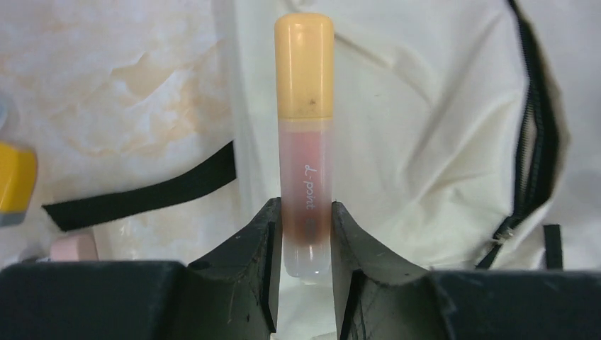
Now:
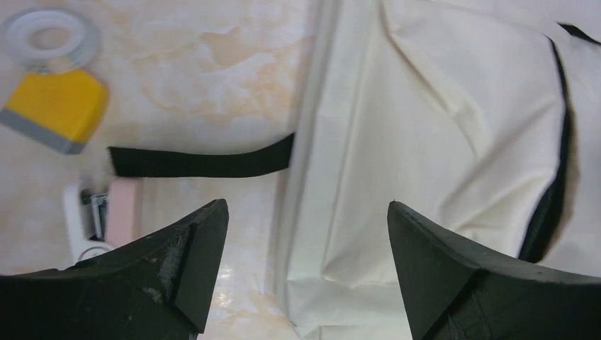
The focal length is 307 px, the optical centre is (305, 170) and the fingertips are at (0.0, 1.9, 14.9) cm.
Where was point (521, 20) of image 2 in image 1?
out of view
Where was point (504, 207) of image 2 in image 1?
[479, 148]
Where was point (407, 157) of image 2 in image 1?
[352, 127]
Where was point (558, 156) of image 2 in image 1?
[524, 73]
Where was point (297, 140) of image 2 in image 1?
[236, 147]
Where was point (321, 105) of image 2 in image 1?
[247, 104]
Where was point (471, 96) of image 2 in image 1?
[404, 42]
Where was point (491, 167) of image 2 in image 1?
[449, 111]
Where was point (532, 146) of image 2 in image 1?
[487, 71]
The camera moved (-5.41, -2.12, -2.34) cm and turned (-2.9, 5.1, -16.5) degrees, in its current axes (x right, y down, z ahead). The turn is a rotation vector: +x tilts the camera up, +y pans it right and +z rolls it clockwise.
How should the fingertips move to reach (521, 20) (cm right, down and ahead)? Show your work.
Match in image 1: out of view, so can't triangulate
Depth by eye ≈ 26.5 cm
Right of the camera ≈ 18.9 cm
Down from the camera ≈ -13.1 cm
Offset = (right, down, depth) − fingertips = (18.9, -13.1, 26.5) − (0.0, 1.9, 14.9) = (18.9, -15.0, 11.6) cm
Between the fingers? no
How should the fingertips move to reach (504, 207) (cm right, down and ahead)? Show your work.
Match in image 1: (479, 148)
Lens distortion: small
With the camera's turn undone = (479, 148) rotated by (2.9, -5.1, 16.5) degrees = (446, 178)
Disparity in x = 446 − 504 = -58 px
Pixels from centre = 446 − 305 = 141 px
Depth = (focal length × move right − pixels from centre × move ahead) / disparity = (307 × (-5.41) − 141 × (-2.34)) / (-58) = (-1660.87 − (-329.94)) / (-58) = -1330.93 / (-58) = 22.9 cm
Right of the camera ≈ 15.0 cm
Down from the camera ≈ 2.8 cm
Offset = (right, down, depth) − fingertips = (15.0, 2.8, 22.9) − (0.0, 1.9, 14.9) = (15.0, 0.9, 8.0) cm
Between the fingers? no
